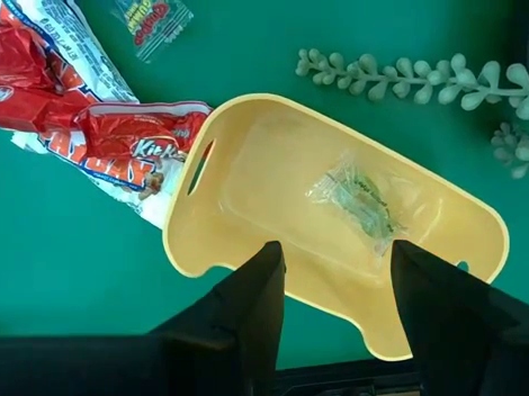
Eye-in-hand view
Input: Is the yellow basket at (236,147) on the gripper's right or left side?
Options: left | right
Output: left
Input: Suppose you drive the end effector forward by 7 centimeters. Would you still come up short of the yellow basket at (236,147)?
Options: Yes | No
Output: Yes
